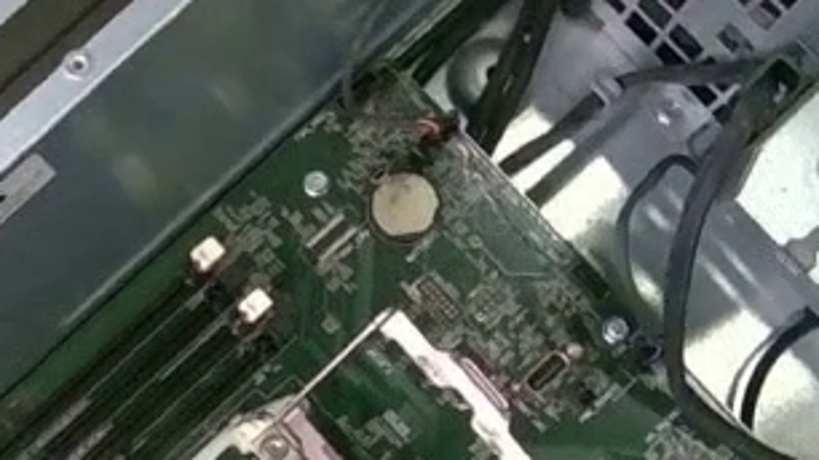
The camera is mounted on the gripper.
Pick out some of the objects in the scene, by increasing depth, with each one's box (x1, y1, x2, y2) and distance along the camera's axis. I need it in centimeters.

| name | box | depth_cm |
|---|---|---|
| black cable | [610, 152, 699, 318] | 33.3 |
| black cable | [495, 56, 774, 177] | 34.1 |

